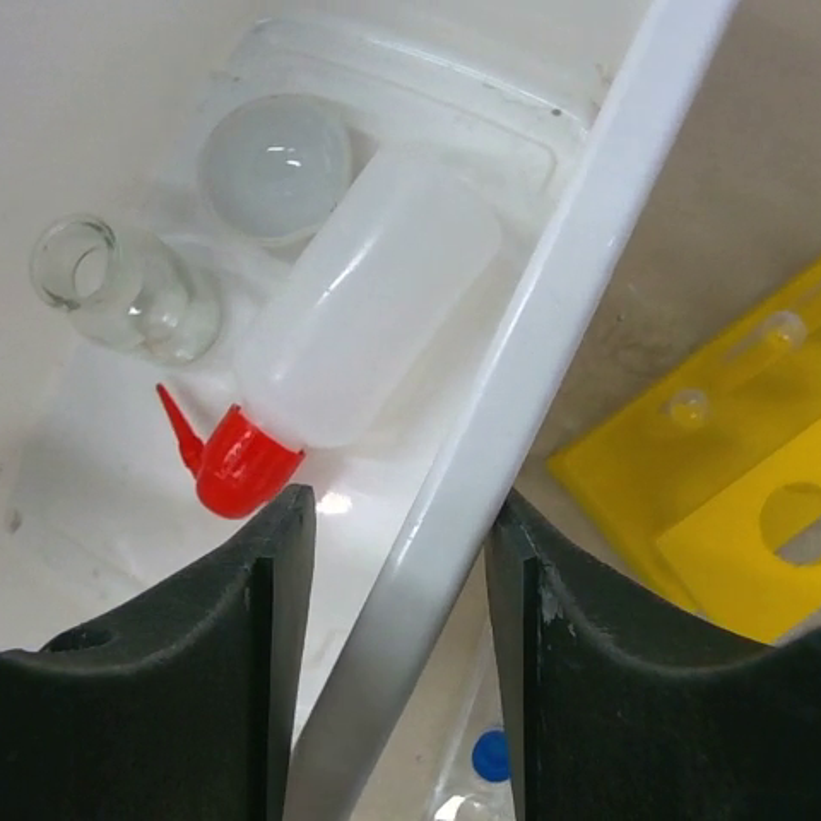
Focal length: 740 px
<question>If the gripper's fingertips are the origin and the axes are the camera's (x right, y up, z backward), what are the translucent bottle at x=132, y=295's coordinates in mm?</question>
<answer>(-98, 61, -119)</answer>
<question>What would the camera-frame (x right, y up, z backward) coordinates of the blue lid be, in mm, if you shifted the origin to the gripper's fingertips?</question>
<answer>(32, -114, -135)</answer>
